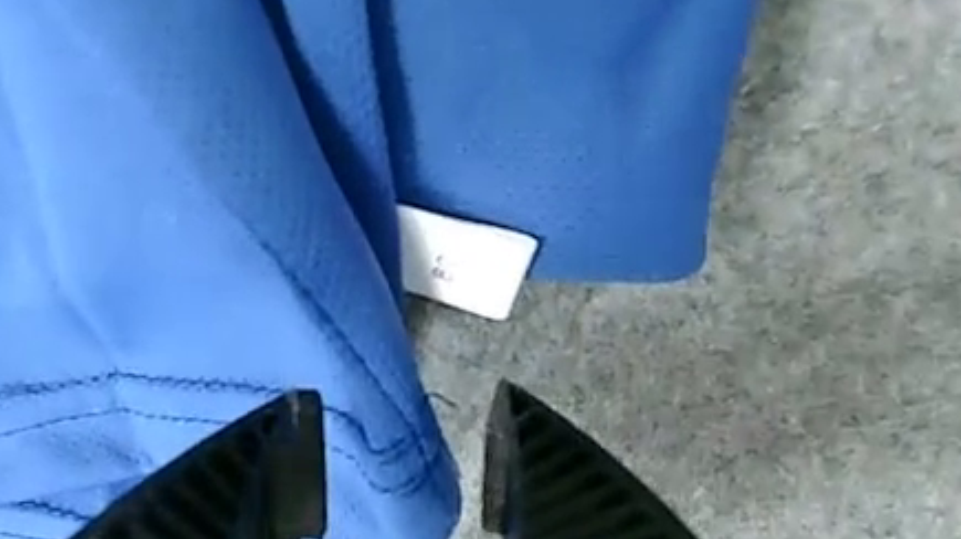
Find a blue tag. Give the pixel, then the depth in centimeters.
No blue tag in view, so I can't say.

